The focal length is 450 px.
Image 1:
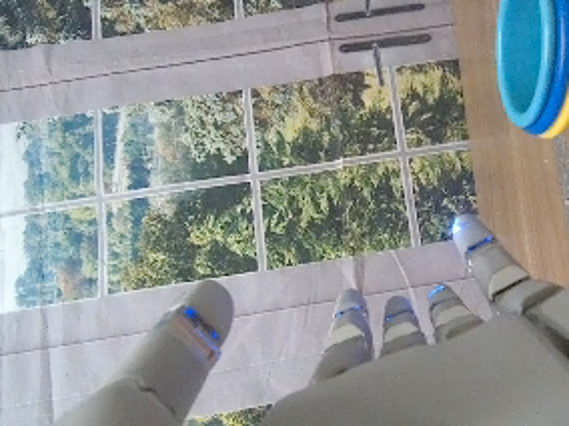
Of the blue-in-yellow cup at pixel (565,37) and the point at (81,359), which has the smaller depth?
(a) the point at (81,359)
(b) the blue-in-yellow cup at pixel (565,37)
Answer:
(b) the blue-in-yellow cup at pixel (565,37)
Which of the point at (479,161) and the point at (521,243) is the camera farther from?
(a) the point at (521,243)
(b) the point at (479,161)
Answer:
(b) the point at (479,161)
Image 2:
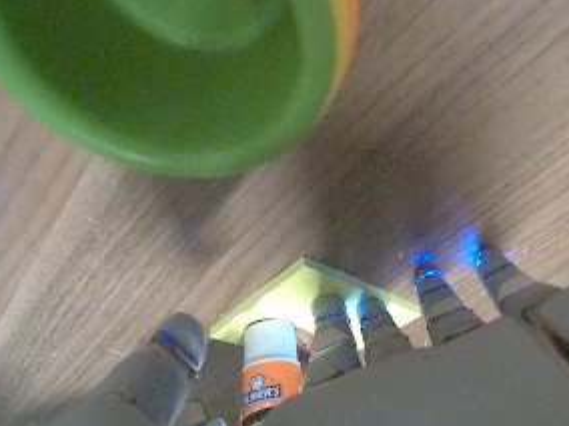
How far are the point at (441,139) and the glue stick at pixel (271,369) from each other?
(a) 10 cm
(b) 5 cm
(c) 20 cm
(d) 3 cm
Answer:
(a) 10 cm
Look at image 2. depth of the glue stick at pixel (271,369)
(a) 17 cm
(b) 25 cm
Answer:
(a) 17 cm
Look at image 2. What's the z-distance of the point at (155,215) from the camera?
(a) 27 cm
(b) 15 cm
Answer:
(b) 15 cm
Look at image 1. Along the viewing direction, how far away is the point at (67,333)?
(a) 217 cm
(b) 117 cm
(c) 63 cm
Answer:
(c) 63 cm
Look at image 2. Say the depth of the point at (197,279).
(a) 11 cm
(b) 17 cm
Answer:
(b) 17 cm
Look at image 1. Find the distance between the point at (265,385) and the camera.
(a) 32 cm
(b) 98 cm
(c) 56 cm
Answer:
(c) 56 cm
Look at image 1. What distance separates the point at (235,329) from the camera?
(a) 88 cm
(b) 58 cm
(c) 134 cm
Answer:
(b) 58 cm
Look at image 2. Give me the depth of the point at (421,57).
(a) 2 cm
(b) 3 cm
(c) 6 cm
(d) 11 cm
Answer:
(d) 11 cm
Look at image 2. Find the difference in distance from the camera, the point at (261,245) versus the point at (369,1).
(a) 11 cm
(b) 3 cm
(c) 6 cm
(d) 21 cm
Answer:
(c) 6 cm
